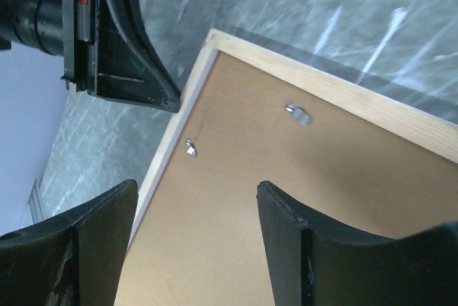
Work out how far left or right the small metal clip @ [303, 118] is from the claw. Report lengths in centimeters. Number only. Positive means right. 7.2
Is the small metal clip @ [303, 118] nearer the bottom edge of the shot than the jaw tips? no
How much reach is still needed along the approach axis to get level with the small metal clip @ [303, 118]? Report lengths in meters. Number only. 0.061
